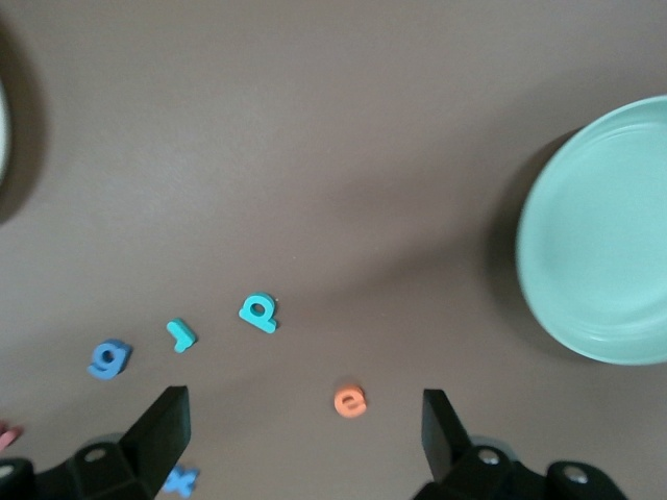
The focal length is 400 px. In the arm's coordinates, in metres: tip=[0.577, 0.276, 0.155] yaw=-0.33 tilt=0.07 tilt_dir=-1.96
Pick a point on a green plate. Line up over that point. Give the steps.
Green plate: pixel (604, 240)
Where the gripper would land: (321, 288)
Error right in the picture ≈ 0.221 m
Error up in the picture ≈ 0.038 m
Picture right, in the arm's axes = (cos(yaw), sin(yaw)) = (cos(-0.33), sin(-0.33)) = (0.946, -0.324)
Picture up, in the arm's axes = (-sin(yaw), cos(yaw)) = (0.324, 0.946)
Move = error right × picture right + error up × picture up = 0.221 × (0.946, -0.324) + 0.038 × (0.324, 0.946) = (0.221, -0.036) m
Goal = tip + move = (0.577, 0.276) + (0.221, -0.036) = (0.798, 0.240) m
Distance to move = √(0.221² + (-0.036)²) = 0.224 m
Already lined up (within 0.02 m)? 0.224 ≥ 0.02, so no
